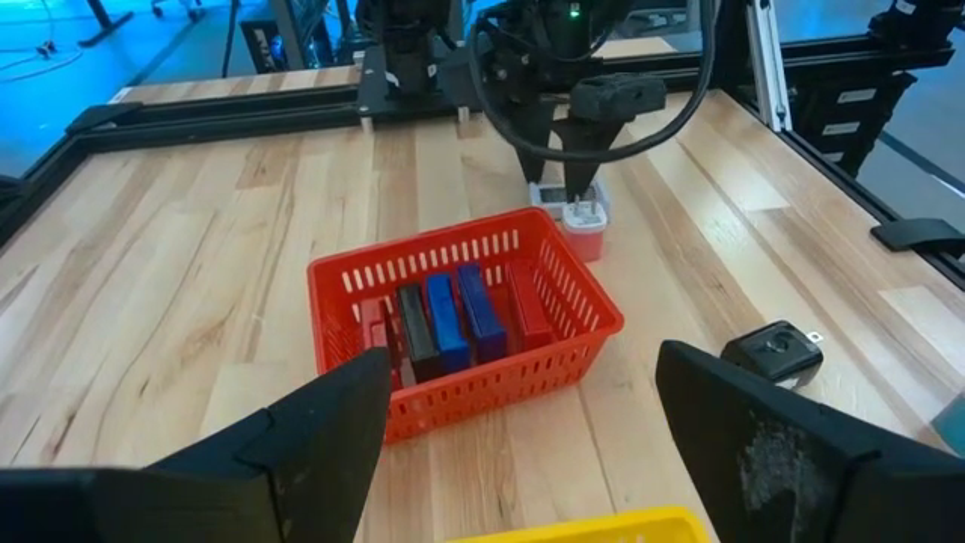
From this photo, how wide is the red tray at x=451, y=400? Spell it out.
fifteen centimetres
